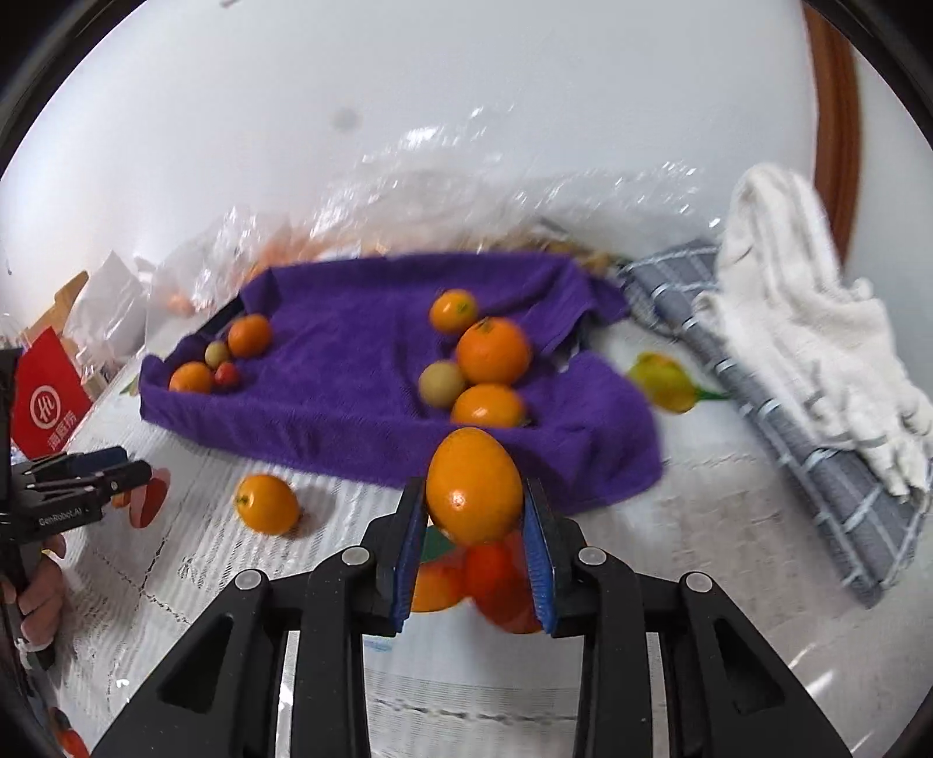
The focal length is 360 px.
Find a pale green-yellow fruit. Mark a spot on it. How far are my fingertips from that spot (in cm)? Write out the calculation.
Where the fingertips would meet: pixel (476, 495), depth ≈ 12.9 cm
Pale green-yellow fruit: pixel (442, 382), depth ≈ 19.4 cm
Ahead = object depth - fingertip depth = 19.4 - 12.9 = 6.5 cm
Right of the fingertips ≈ -1.8 cm
Down from the fingertips ≈ -4.4 cm
Distance = sqrt(ahead^2 + right^2 + down^2) = sqrt(6.5^2 + (-1.8)^2 + (-4.4)^2) = 8.1 cm
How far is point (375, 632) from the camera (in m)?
0.066
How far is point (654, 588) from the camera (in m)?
0.068
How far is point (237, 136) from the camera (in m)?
0.320
